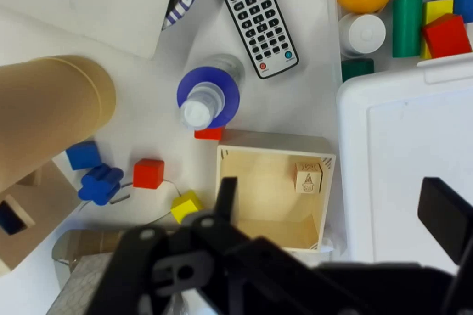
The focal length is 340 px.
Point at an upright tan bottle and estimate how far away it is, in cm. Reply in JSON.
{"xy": [36, 117], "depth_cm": 26.4}
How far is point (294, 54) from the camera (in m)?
0.364
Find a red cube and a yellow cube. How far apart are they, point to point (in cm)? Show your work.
Red cube: pixel (149, 173), depth ≈ 40.5 cm
Yellow cube: pixel (185, 205), depth ≈ 42.4 cm
Offset across the image ≈ 5.8 cm
Depth offset = 42.4 − 40.5 = 1.9 cm
Straight-line distance = √(offset across the image² + depth offset²) = √(5.8² + 1.9²) = 6.1 cm
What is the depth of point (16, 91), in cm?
25.5
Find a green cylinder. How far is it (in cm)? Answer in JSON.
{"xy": [407, 26], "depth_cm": 35.3}
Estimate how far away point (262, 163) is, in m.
0.435
